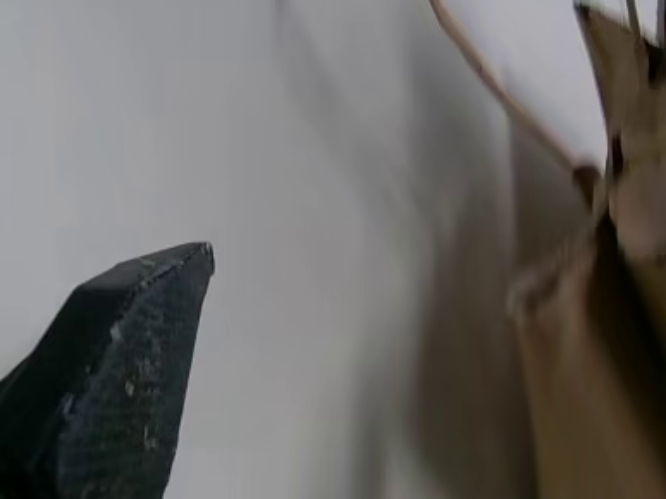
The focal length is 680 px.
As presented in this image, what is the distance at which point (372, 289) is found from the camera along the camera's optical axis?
7.11 inches

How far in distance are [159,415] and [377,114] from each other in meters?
0.149

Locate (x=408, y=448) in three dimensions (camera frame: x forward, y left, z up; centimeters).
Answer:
(16.7, -1.9, -4.8)

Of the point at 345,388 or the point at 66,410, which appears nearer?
the point at 66,410

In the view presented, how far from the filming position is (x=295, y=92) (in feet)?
0.625

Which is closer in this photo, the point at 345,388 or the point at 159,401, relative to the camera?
the point at 159,401

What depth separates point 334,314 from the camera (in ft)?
0.550

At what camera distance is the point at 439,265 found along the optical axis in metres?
0.206

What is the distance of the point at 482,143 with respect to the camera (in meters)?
0.251

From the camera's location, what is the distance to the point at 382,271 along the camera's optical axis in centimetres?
18.7

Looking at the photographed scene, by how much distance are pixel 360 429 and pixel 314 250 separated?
0.146ft

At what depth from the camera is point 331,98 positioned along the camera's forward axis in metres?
0.201

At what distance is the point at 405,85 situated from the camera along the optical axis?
0.752ft

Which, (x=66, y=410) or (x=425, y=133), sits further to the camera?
(x=425, y=133)

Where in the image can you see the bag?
[659,305]

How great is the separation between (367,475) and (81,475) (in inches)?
3.93

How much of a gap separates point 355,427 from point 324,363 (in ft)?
0.053

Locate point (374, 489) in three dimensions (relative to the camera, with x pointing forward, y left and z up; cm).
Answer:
(15.6, -1.0, -5.4)
